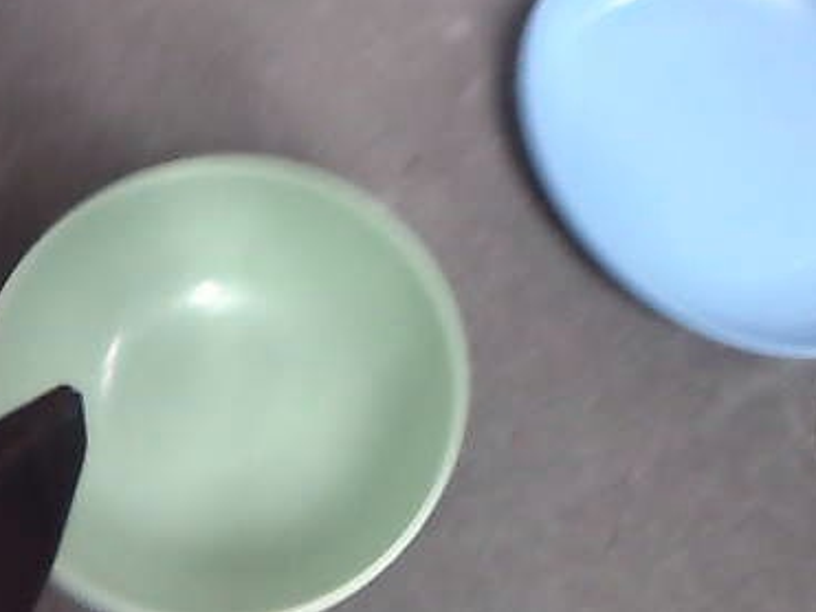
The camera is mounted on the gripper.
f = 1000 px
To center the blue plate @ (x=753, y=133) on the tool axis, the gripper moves 12.6cm right and 6.5cm down.
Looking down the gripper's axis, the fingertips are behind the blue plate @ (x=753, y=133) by 30.4cm.
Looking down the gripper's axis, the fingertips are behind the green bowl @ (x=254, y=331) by 20.6cm.
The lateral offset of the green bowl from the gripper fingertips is 7.3cm left.
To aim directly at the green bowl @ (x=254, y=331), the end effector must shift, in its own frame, down.
